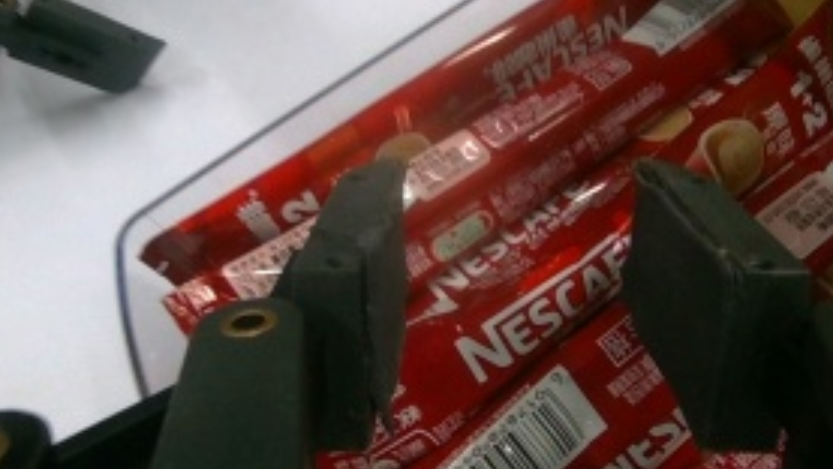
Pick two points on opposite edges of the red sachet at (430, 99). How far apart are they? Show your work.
Physical size ≈ 1.2 cm
Edges: (419, 80), (450, 131)
Size in the image = √((450 - 419)² + (131 - 80)²) = 60 px
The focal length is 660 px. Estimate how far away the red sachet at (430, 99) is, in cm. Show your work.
Depth = focal length · physical size / size in the image = 660 · 1.2 / 60 = 13.2 cm
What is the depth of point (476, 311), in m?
0.112
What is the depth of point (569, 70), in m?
0.142
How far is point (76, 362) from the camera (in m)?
0.165
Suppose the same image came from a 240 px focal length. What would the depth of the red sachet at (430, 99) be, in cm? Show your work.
Depth = focal length · physical size / size in the image = 240 · 1.2 / 60 = 4.8 cm
